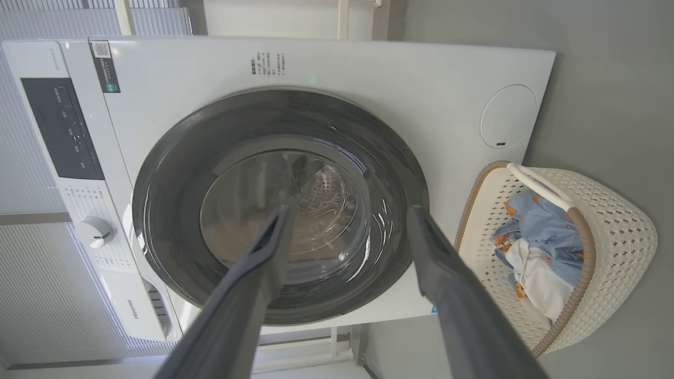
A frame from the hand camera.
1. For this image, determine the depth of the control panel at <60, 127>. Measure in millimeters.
381
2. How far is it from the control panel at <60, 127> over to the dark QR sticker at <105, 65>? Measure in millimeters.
114
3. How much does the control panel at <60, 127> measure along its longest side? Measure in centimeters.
14.2
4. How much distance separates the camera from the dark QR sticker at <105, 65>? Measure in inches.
14.0
